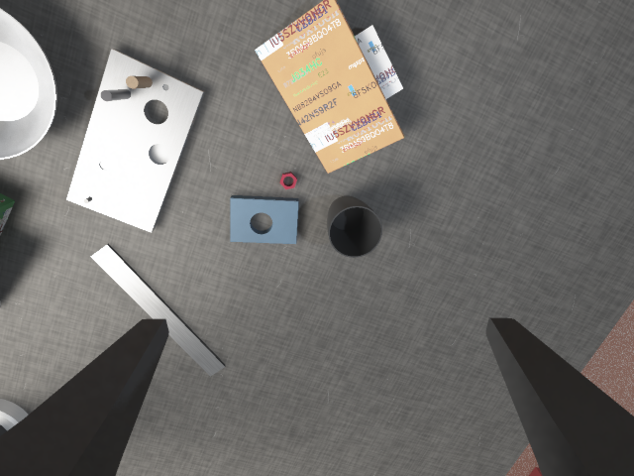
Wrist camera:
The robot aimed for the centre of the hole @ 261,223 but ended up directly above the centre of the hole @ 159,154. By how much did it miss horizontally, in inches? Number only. 4.8
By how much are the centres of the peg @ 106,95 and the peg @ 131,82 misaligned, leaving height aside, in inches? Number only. 0.9
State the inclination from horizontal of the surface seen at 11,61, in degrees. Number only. 0
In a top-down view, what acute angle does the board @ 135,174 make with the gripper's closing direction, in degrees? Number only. 64
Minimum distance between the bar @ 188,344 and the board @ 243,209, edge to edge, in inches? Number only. 4.3
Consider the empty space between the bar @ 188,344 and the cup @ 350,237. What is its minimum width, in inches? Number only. 8.1
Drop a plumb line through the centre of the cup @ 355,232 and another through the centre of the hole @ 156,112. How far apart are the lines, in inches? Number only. 8.5
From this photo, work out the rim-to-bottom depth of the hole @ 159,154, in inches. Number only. 0.3
